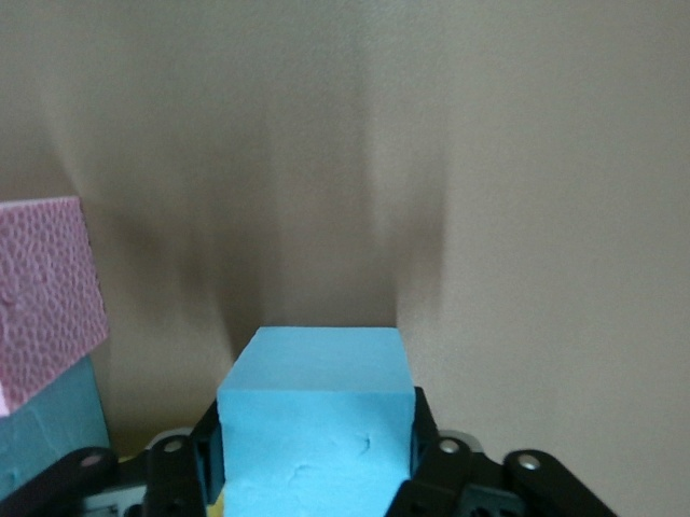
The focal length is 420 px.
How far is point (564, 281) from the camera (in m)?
0.18
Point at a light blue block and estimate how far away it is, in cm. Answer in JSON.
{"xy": [60, 420], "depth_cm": 16.1}
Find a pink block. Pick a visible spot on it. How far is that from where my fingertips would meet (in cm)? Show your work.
Where the fingertips would meet: at (322, 421), depth ≈ 16.4 cm
Pink block: at (54, 322), depth ≈ 14.5 cm
Ahead = object depth − fingertip depth = 14.5 − 16.4 = -1.9 cm
Right of the fingertips ≈ -9.3 cm
Down from the fingertips ≈ -4.1 cm
Distance = √(ahead² + right² + down²) = √((-1.9)² + (-9.3)² + (-4.1)²) = 10.3 cm
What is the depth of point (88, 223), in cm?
16.6
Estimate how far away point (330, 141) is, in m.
0.16
